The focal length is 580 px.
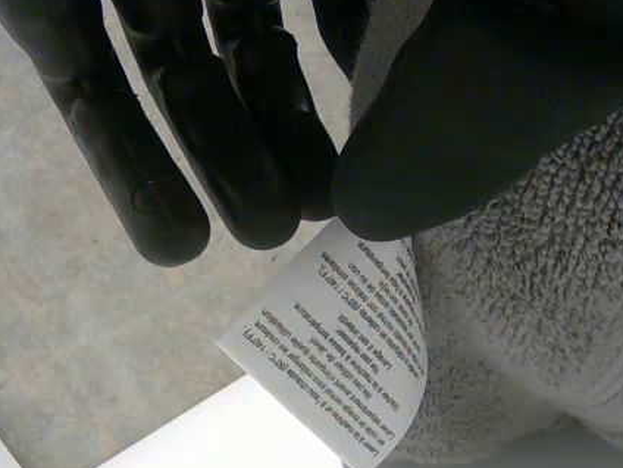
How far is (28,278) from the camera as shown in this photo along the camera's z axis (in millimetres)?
631

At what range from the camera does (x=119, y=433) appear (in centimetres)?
65.7

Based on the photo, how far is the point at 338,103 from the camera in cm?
68.1

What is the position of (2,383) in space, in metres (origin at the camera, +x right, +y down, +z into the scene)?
(-0.340, 0.164, 0.633)

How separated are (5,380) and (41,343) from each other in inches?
2.21

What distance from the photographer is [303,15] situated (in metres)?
0.667

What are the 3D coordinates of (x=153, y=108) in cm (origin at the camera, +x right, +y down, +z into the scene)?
(-17.3, -13.8, 64.4)

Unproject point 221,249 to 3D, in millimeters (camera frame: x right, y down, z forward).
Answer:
(-103, 18, 667)

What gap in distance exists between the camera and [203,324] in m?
0.667

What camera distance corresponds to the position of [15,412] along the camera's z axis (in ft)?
2.089

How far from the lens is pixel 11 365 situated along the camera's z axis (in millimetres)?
633

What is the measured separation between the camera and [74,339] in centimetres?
64.3

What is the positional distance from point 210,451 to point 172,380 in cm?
14.2

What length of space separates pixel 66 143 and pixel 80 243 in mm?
109

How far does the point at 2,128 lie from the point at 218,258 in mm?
264

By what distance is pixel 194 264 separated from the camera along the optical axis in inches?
26.08

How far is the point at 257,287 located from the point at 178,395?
15.5 cm
